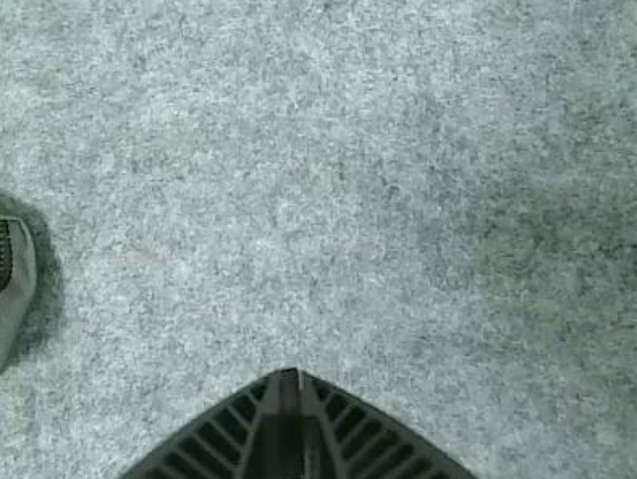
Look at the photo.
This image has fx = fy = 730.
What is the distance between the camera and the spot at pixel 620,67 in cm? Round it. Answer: The spot at pixel 620,67 sits about 24 cm away.
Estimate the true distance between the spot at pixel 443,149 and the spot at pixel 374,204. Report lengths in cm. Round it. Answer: ~3 cm
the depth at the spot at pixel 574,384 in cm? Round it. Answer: It's roughly 23 cm from the lens.
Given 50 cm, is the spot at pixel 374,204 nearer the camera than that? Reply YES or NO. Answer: YES
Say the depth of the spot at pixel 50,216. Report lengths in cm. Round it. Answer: It's 26 cm away.
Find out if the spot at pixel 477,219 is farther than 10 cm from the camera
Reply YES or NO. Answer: YES
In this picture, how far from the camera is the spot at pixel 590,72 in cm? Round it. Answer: The camera is 24 cm from the spot at pixel 590,72.
